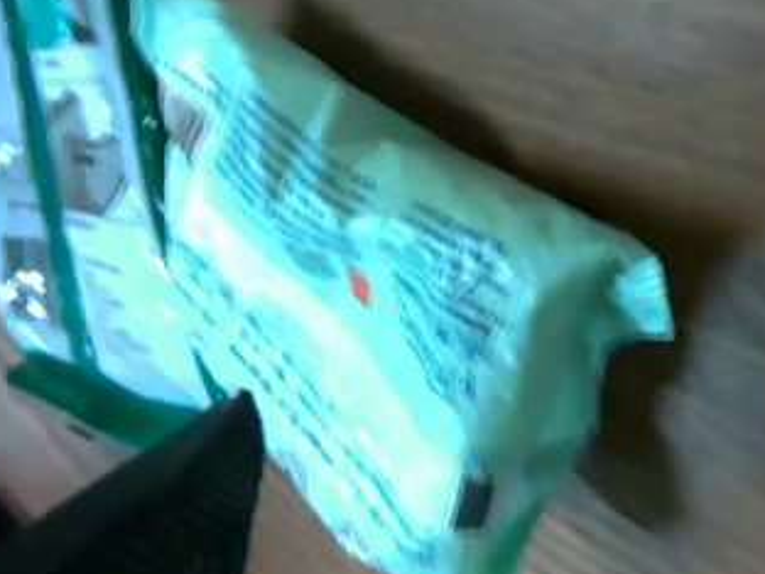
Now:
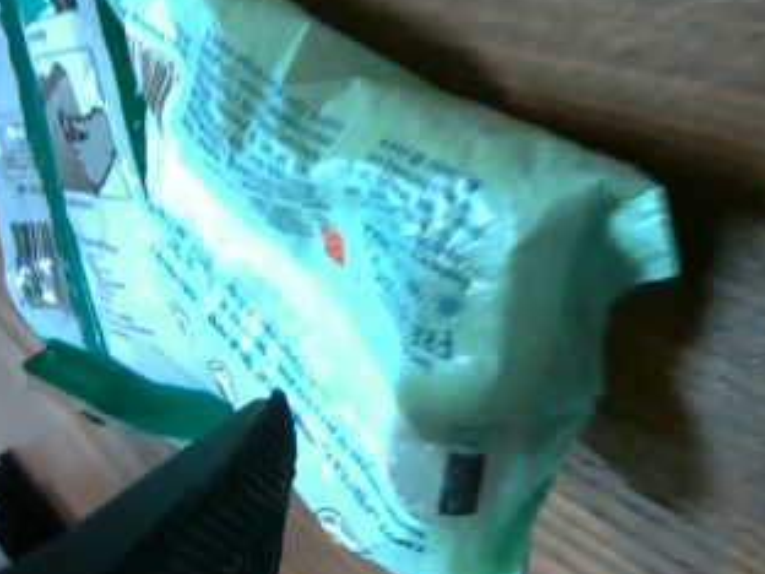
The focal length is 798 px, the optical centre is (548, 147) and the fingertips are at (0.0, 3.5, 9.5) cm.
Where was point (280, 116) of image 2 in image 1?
[318, 173]
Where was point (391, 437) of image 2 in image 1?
[409, 461]
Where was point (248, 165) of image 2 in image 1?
[284, 213]
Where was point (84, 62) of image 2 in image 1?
[100, 93]
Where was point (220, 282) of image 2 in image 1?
[241, 314]
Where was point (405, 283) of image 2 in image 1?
[431, 328]
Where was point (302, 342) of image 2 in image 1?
[322, 373]
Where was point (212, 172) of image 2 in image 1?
[242, 215]
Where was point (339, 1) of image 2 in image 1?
[360, 58]
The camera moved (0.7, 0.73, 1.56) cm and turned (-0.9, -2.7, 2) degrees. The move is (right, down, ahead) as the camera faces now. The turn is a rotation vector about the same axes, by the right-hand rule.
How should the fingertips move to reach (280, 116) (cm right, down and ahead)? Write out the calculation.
Same point in image 1: (318, 173)
Lens distortion: small
With the camera's turn undone = (318, 173) rotated by (0.9, 2.7, -2) degrees = (359, 167)
Shift in x = 359 − 280 = 79 px
Pixels from centre = 359 − 548 = -189 px
Depth = (focal length × move right − pixels from centre × move ahead) / shift = (798 × 0.7 − (-189) × 1.56) / 79 = (558.6 − (-294.84)) / 79 = 853.44 / 79 = 10.8 cm
Right of the camera = (x − centre x) × depth / focal length = (280 − 548) × 10.8 / 798 = -3.6 cm
Down from the camera = (y − centre y) × depth / focal length = (116 − 147) × 10.8 / 798 = -0.4 cm
Offset = (right, down, depth) − fingertips = (-3.6, -0.4, 10.8) − (0.0, 3.5, 9.5) = (-3.6, -3.9, 1.3) cm
Between the fingers? no
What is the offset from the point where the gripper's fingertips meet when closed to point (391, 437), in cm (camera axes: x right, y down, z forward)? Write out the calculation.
Same point in image 1: (409, 461)
Lens distortion: small
With the camera's turn undone = (409, 461) rotated by (0.9, 2.7, -2) degrees = (459, 449)
Shift in x = 459 − 391 = 68 px
Pixels from centre = 459 − 548 = -89 px
Depth = (focal length × move right − pixels from centre × move ahead) / shift = (798 × 0.7 − (-89) × 1.56) / 68 = (558.6 − (-138.84)) / 68 = 697.44 / 68 = 10.3 cm
Right of the camera = (x − centre x) × depth / focal length = (391 − 548) × 10.3 / 798 = -2.0 cm
Down from the camera = (y − centre y) × depth / focal length = (437 − 147) × 10.3 / 798 = 3.7 cm
Offset = (right, down, depth) − fingertips = (-2.0, 3.7, 10.3) − (0.0, 3.5, 9.5) = (-2.0, 0.2, 0.8) cm
Between the fingers? maybe
